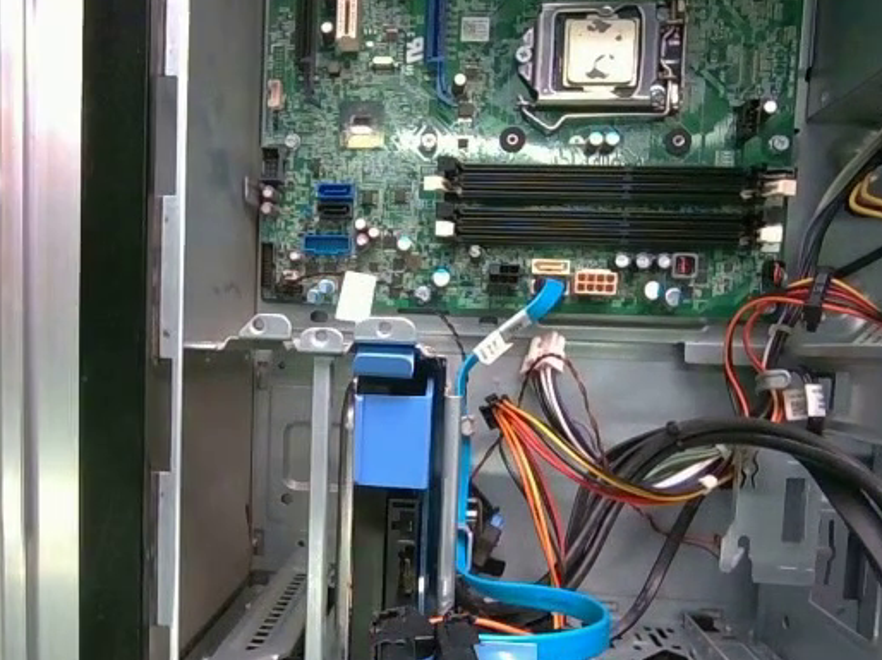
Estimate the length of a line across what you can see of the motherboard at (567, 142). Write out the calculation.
True size ≈ 25.2 cm
Edge pixels: (263, 138), (795, 145)
Apparent size = √((795 − 263)² + (145 − 138)²) = 532 px
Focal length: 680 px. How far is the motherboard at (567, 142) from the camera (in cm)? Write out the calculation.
Depth = focal length × true size ÷ apparent size = 680 × 25.2 ÷ 532 = 32.2 cm
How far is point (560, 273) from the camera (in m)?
0.319
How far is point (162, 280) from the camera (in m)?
0.191
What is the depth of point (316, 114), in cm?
33.6
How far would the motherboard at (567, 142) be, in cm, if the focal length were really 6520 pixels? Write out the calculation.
Depth = focal length × true size ÷ apparent size = 6520 × 25.2 ÷ 532 = 308.8 cm
